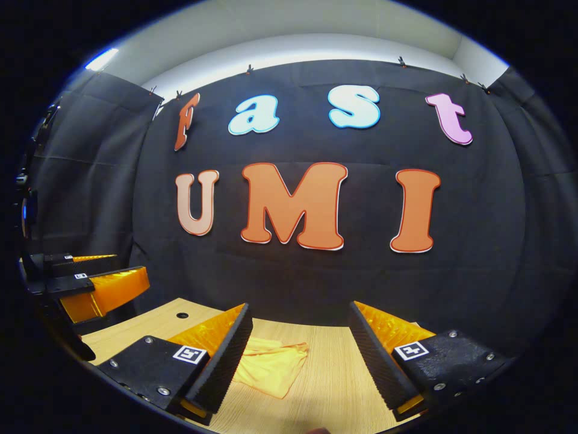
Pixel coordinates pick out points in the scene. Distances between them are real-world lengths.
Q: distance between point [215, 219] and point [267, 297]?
15.0 inches
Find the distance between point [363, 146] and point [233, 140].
18.4 inches
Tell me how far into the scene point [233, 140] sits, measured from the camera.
26.3 inches
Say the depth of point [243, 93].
25.8 inches
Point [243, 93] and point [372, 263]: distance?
35.4 inches
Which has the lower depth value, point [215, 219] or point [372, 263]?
point [372, 263]
